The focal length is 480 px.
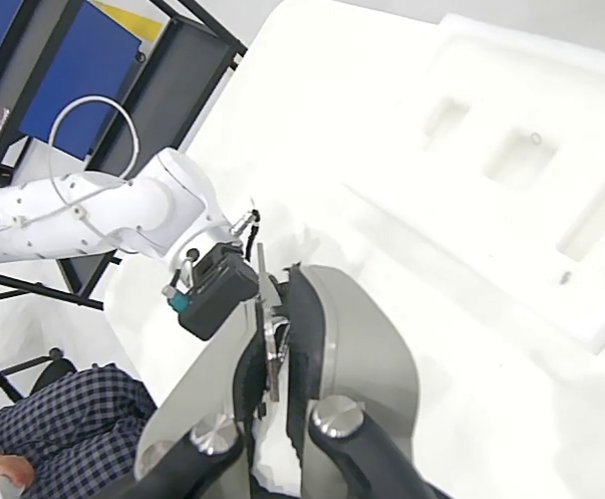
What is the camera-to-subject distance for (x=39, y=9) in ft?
3.556

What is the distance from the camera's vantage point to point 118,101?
2.109 m

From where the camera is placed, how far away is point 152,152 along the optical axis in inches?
48.00

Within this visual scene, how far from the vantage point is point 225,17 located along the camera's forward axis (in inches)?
76.42

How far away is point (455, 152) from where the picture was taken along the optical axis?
46.7 centimetres

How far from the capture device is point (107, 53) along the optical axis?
6.540ft

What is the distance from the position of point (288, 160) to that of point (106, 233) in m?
0.258

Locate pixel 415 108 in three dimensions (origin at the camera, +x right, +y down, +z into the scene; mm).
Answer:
(113, -142, 507)

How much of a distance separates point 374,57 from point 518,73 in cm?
20.1

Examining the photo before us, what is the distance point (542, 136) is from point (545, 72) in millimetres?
58

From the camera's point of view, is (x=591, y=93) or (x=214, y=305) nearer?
(x=214, y=305)

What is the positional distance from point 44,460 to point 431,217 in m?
0.917

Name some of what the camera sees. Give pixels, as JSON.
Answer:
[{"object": "flat metal key", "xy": [267, 324]}]

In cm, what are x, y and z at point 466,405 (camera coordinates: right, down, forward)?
(14.2, 13.7, 41.0)

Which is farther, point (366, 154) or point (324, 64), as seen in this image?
point (324, 64)

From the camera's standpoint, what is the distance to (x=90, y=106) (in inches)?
79.86

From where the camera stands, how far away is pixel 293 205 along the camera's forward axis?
0.612 m

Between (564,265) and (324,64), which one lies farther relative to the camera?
(324,64)
